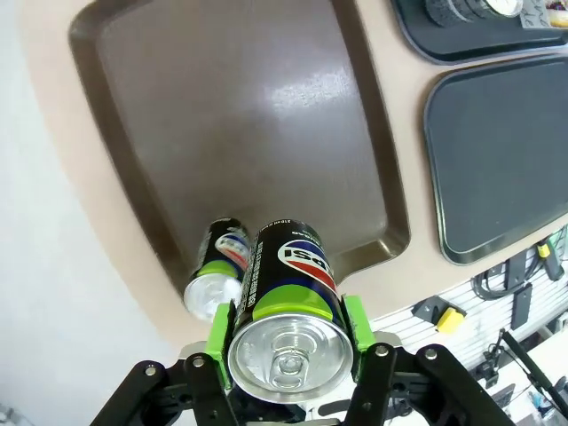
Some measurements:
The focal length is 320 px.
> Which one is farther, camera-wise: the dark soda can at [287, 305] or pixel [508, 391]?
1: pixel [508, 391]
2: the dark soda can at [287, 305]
1
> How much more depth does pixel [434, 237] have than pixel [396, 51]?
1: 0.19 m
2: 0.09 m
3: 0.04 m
2
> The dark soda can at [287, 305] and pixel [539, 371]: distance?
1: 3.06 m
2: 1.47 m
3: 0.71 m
3
